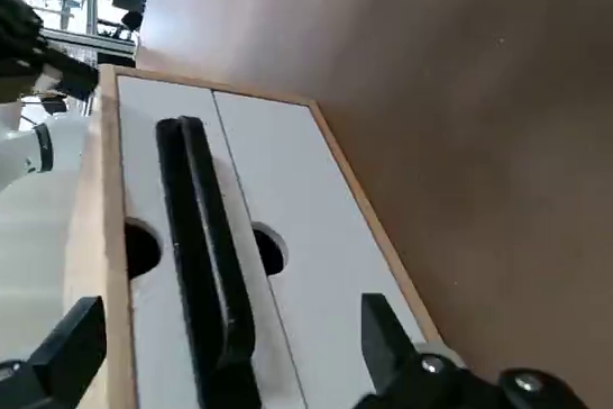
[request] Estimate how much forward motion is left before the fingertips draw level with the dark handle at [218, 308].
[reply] approx. 5.1 cm
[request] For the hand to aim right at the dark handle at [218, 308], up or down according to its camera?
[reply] down
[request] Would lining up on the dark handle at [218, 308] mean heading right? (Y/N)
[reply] N
